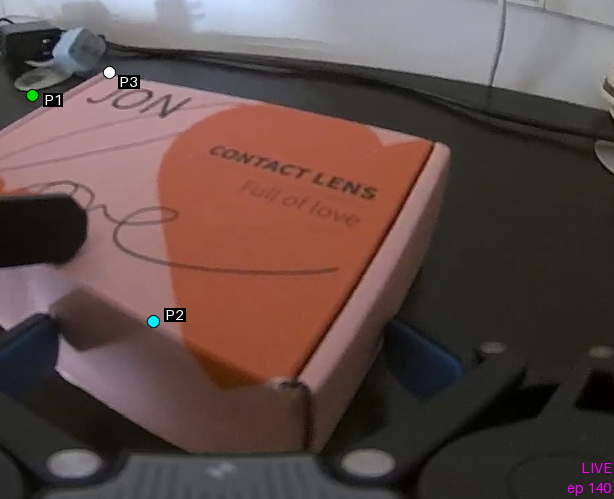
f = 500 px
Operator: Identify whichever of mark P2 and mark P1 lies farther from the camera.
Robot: Mark P1.
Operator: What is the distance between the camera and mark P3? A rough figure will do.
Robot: About 0.39 m.
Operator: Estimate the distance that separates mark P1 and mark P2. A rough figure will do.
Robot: About 0.35 m.
